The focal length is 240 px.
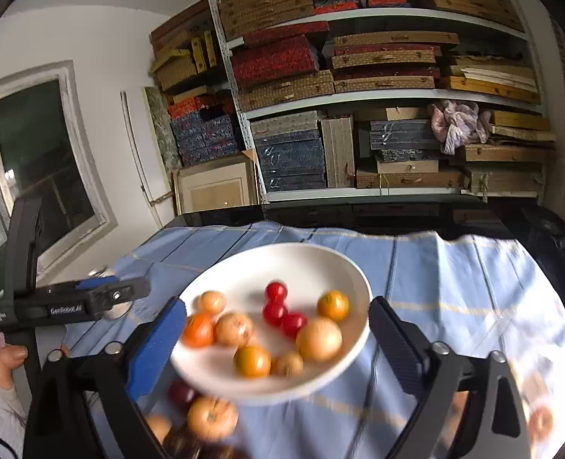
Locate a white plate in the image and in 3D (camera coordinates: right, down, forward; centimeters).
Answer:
(303, 254), at (3.3, 3.9, 35.8)

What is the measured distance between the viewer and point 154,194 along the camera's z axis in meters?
1.44

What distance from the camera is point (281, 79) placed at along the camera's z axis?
1.06 m

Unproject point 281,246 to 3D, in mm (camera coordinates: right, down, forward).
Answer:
(-2, 27, 377)

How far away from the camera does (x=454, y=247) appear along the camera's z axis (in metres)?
0.32

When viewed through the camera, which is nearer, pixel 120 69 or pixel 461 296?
pixel 461 296

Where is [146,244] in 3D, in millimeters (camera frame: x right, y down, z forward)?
(-385, 41, 590)

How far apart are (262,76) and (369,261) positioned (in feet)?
3.59

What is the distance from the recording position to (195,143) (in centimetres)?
150.7

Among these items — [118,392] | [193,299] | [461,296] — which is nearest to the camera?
[118,392]

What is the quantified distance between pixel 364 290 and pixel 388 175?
1.07 meters

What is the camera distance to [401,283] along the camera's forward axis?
11.53 inches

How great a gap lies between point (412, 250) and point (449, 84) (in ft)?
3.39

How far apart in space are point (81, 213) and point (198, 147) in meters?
0.91

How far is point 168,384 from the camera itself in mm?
212

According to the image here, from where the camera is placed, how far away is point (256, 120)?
127.9 cm

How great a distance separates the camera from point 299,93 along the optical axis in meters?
1.08

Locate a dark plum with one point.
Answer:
(183, 394)

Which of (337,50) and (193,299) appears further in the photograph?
(337,50)
